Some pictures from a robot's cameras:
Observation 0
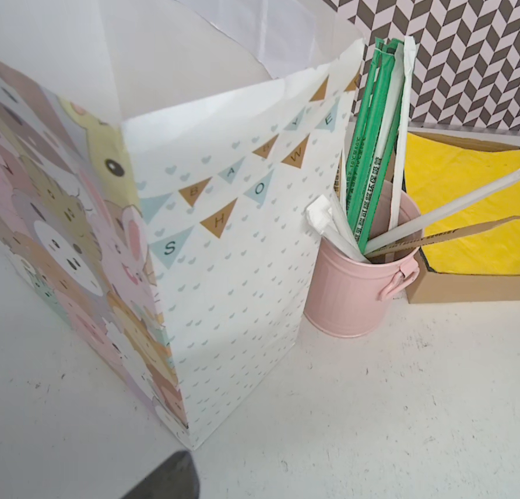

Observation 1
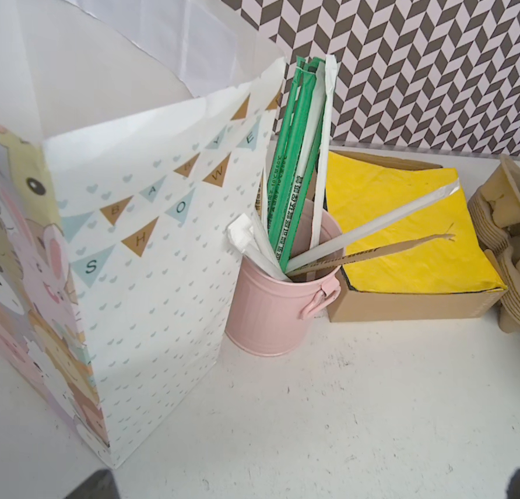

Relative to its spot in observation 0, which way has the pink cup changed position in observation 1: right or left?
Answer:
left
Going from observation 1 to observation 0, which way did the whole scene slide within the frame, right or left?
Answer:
right
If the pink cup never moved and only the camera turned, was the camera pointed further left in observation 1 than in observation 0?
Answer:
no
